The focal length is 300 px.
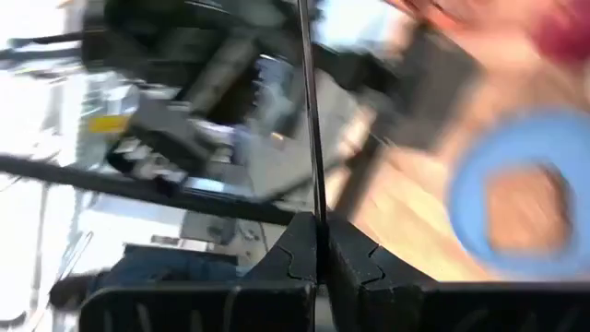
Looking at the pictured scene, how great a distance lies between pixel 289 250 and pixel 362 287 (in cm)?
1.9

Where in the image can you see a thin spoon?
(309,110)

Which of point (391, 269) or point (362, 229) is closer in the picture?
point (391, 269)

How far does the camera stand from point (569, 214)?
0.321 meters

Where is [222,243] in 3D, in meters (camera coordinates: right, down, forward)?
(-1.119, 1.189, 4.757)

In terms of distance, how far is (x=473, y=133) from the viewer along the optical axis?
482mm

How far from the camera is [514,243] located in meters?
0.356

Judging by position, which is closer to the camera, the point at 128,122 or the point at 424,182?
the point at 128,122

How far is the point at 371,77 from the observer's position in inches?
25.25

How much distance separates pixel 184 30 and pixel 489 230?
416 millimetres

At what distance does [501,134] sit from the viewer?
0.395 meters

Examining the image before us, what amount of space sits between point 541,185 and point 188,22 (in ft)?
1.339

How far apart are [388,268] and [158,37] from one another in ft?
0.695

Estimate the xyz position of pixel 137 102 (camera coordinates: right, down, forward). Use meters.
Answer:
(-0.098, -0.042, 0.188)

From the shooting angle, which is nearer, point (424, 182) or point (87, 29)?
point (87, 29)

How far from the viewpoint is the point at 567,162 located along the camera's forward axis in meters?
0.336

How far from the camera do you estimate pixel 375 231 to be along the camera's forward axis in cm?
64.8

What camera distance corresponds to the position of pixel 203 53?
202mm
